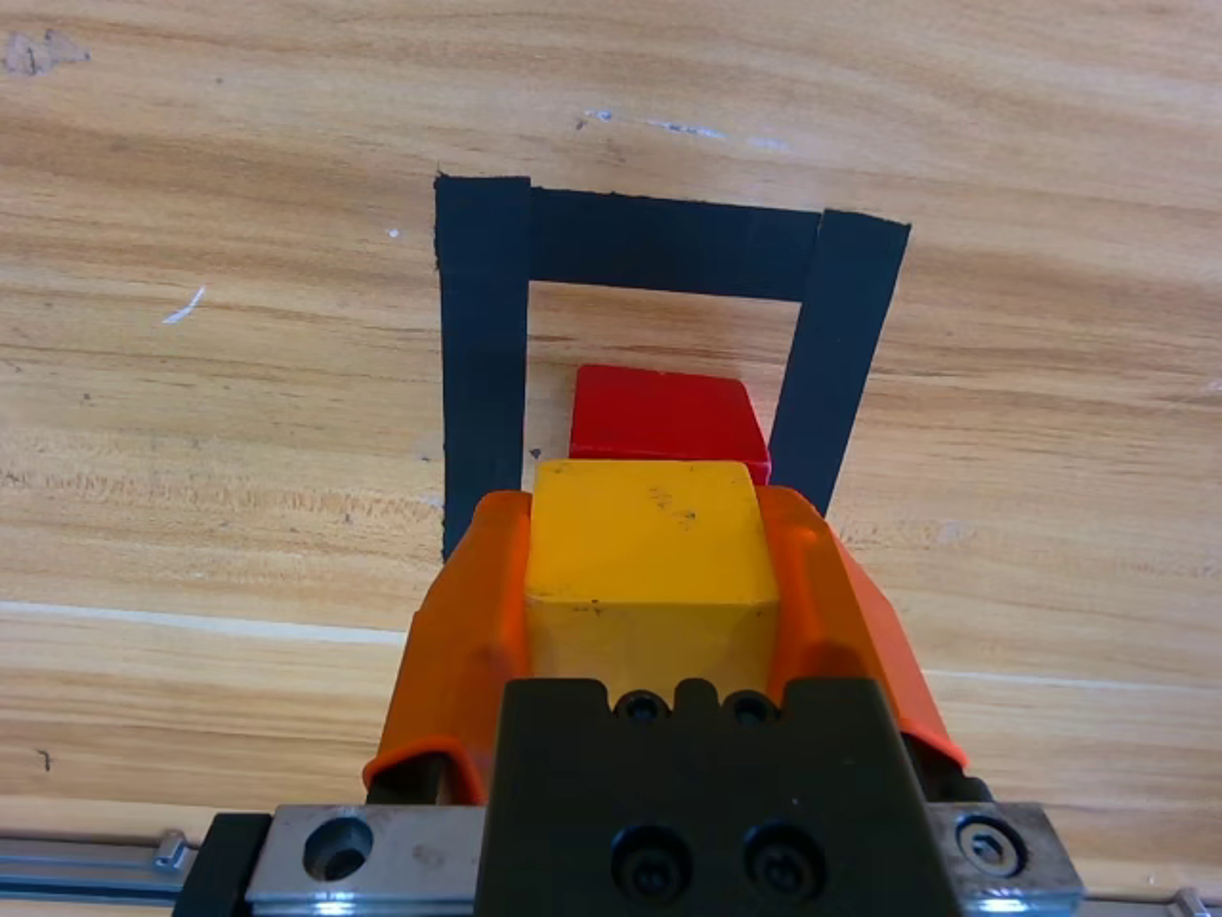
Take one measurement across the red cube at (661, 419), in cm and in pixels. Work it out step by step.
Real size ≈ 4.0 cm
Opposite edges: (574, 407), (763, 434)
Apparent size = √((763 − 574)² + (434 − 407)²) = 191 px
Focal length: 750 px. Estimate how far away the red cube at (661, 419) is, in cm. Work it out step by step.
Distance from the camera = focal length × real size / apparent size = 750 × 4.0 / 191 = 15.7 cm
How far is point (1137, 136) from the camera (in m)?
0.152
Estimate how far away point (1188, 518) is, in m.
0.202
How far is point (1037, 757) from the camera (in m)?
0.252
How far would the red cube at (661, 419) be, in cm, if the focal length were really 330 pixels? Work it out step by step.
Distance from the camera = focal length × real size / apparent size = 330 × 4.0 / 191 = 6.9 cm
